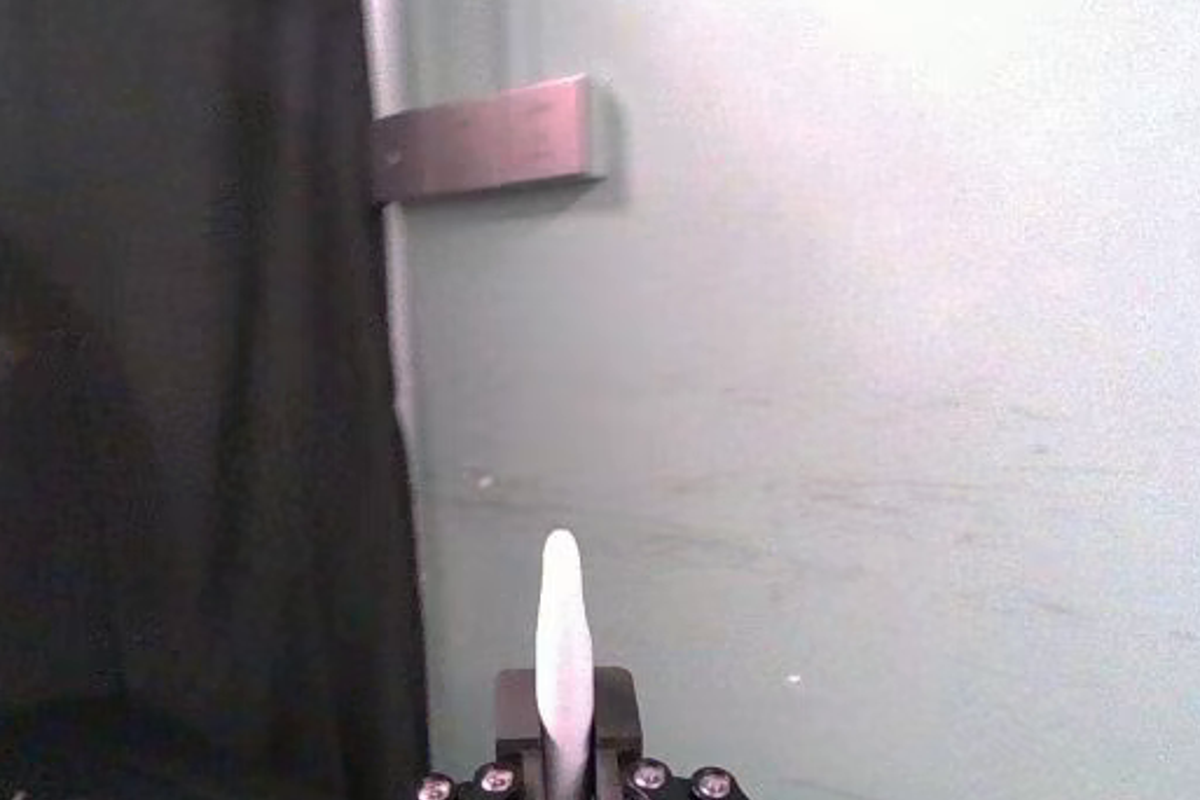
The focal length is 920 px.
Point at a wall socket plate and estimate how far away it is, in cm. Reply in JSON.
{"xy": [529, 134], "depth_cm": 85.4}
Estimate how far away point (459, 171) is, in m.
0.909
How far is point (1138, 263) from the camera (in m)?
0.619
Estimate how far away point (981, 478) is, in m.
0.687
